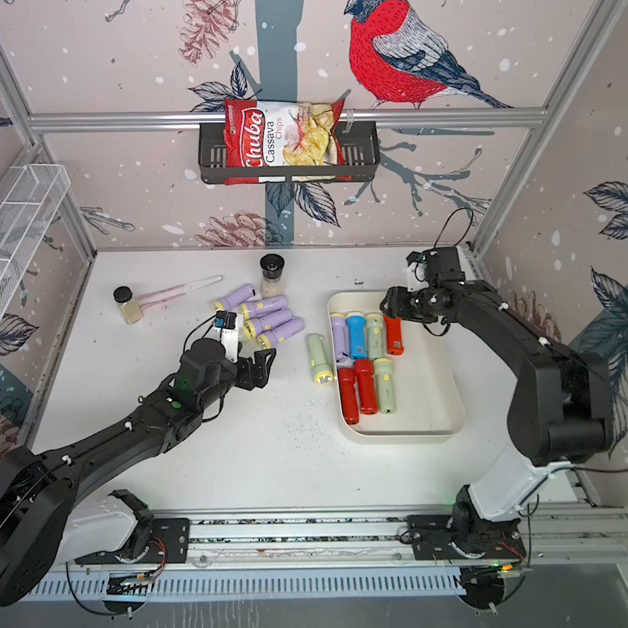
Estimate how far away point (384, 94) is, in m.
0.937
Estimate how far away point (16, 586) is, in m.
0.409
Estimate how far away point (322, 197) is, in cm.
115.8
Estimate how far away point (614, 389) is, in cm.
78.7
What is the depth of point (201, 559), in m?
0.730
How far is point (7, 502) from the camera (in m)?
0.461
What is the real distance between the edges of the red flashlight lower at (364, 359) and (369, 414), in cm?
12.3
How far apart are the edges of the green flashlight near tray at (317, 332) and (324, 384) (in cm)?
13.1
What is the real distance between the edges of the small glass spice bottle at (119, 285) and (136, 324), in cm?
11.9
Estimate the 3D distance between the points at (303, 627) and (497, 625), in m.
0.324
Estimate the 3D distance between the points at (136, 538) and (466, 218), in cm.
115.1
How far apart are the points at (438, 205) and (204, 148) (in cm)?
68.6
